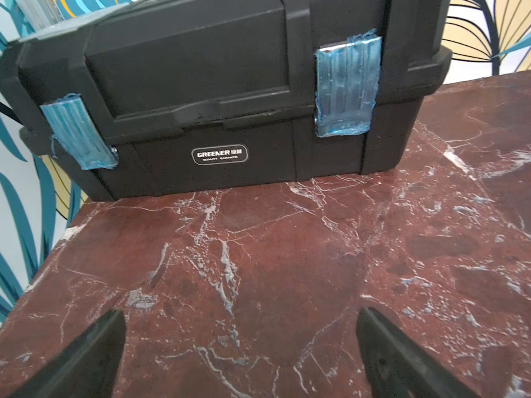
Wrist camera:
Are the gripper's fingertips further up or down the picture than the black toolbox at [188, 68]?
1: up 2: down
2: down
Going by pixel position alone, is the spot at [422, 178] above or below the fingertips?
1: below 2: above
2: above
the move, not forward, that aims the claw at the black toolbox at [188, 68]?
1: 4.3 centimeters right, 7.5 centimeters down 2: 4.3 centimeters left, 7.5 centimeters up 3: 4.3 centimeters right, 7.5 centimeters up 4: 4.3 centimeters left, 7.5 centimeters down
2: 4.3 centimeters left, 7.5 centimeters up
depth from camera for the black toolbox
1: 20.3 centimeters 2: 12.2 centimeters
1: 20.3 centimeters
